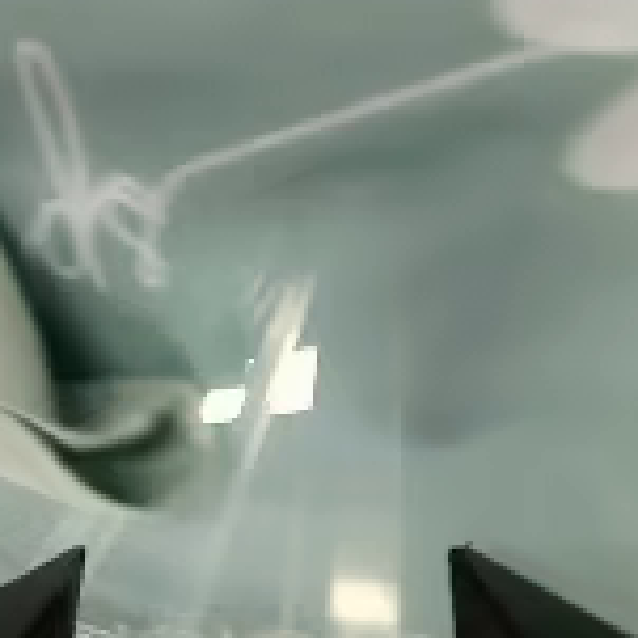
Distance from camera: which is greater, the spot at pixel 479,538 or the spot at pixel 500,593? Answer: the spot at pixel 479,538
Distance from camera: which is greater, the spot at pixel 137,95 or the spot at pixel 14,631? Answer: the spot at pixel 137,95
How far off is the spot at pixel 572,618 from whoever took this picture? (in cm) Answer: 15.6cm
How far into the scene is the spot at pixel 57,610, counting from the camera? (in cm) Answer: 16.8cm
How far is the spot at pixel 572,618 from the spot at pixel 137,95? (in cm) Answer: 11.5cm
